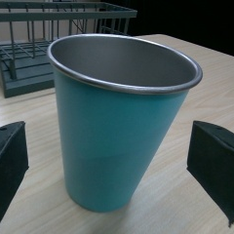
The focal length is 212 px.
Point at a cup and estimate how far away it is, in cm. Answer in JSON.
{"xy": [114, 121], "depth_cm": 10.3}
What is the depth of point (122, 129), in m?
0.105
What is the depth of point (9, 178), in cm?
8.2
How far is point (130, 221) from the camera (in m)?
0.157
